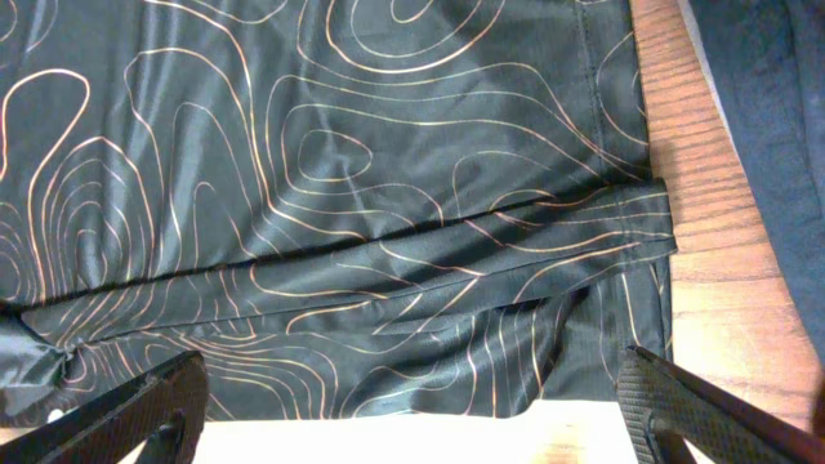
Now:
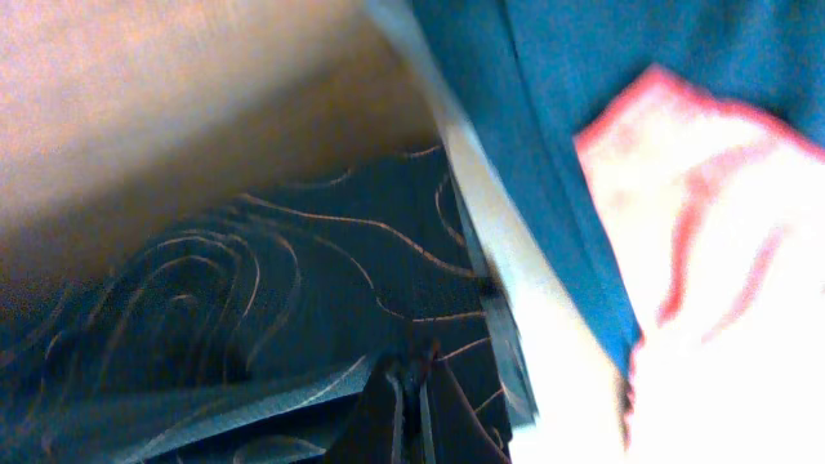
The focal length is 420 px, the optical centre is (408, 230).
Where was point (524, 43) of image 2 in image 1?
out of view
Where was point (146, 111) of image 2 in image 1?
out of view
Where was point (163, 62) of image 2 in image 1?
out of view
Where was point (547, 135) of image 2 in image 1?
out of view
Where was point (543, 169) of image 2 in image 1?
[771, 20]
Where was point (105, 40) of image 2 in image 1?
out of view
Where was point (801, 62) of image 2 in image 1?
out of view
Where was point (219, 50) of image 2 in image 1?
out of view
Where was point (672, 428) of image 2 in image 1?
out of view
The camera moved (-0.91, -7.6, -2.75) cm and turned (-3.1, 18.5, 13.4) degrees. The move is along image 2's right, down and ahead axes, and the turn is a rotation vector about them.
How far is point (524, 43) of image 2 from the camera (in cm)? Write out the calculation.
Match in image 1: out of view, so can't triangulate
Estimated depth ≈ 17.0 cm
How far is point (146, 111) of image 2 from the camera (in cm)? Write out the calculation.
Match in image 1: out of view, so can't triangulate
Estimated depth ≈ 17.9 cm
